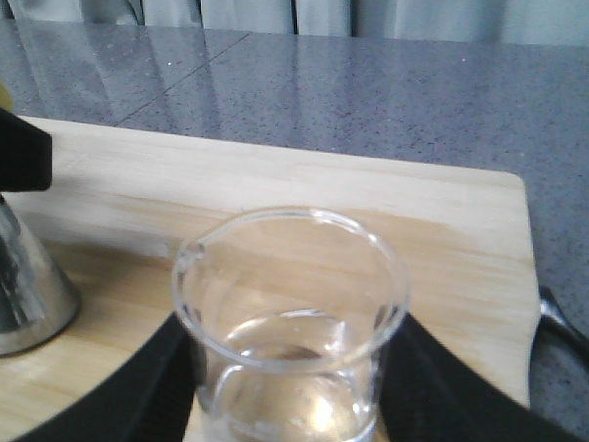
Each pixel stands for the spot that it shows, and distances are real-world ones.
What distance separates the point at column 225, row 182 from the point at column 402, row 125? 15.6 cm
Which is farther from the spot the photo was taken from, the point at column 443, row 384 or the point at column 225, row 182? the point at column 225, row 182
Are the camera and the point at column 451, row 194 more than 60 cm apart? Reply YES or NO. NO
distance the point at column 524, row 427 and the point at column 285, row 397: 4.6 cm
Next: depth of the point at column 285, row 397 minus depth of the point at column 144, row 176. -16.2 cm
